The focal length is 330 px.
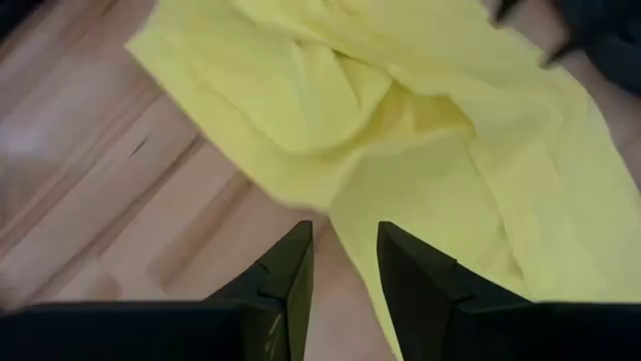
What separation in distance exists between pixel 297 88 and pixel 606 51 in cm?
27.0

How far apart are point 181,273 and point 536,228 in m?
0.320

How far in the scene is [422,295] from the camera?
0.072 metres

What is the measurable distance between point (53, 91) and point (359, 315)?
15.28 inches

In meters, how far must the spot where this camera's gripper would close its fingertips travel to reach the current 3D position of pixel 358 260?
0.186

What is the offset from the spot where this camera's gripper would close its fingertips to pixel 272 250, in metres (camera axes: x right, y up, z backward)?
(-0.023, 0.002, 0.026)

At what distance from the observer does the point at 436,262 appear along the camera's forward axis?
0.251ft

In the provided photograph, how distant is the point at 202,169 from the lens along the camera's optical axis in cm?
31.4

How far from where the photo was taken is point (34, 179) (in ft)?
1.085

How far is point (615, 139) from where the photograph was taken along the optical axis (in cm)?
27.9

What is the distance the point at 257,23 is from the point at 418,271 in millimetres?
322

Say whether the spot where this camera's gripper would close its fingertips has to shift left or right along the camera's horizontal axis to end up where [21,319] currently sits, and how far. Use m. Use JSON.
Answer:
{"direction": "left", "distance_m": 0.042}

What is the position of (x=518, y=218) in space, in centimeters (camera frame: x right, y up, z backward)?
(16.9, -3.0, -27.9)

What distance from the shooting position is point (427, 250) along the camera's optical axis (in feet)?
0.275

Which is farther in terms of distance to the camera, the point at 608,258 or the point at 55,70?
the point at 55,70

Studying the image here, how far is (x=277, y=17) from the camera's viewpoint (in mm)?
319

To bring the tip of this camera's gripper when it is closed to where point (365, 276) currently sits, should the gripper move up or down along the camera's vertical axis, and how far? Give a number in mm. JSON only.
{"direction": "down", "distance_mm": 63}

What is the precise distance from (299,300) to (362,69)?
275 mm

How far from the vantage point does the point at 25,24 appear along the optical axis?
0.357 m

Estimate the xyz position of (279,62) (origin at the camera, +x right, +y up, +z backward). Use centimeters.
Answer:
(-4.3, 11.9, -32.0)

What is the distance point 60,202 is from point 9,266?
0.080m

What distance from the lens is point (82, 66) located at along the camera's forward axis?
34.3 centimetres

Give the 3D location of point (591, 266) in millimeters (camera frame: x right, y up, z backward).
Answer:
(224, -69, -268)

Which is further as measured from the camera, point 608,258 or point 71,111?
point 71,111
